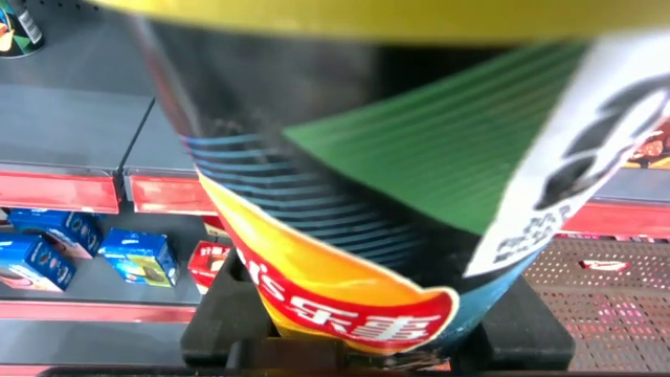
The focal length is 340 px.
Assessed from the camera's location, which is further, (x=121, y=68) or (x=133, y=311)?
(x=133, y=311)

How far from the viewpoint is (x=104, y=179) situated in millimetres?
325

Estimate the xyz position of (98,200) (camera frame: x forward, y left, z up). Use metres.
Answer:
(0.338, 0.234, -0.011)

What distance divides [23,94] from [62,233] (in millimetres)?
303

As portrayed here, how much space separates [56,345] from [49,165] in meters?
0.771

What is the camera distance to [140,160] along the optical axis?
0.333 meters

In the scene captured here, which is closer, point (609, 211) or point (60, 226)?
point (609, 211)

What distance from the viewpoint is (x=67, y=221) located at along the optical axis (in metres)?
0.594

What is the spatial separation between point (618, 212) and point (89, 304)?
2.660 feet

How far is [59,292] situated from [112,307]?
0.099 meters

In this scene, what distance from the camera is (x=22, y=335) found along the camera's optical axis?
0.838m

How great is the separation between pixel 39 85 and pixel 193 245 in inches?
14.29

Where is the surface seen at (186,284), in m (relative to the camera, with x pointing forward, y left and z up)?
(0.655, 0.283, -0.182)

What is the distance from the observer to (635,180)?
37.0 centimetres

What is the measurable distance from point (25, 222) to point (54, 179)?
0.375m

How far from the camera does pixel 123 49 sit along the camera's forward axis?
436 millimetres

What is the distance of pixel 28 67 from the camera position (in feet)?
1.333

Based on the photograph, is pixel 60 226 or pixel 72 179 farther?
pixel 60 226

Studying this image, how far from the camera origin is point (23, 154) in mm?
330

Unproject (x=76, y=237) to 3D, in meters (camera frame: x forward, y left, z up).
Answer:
(0.613, 0.464, -0.086)

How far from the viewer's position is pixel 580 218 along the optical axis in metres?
0.360
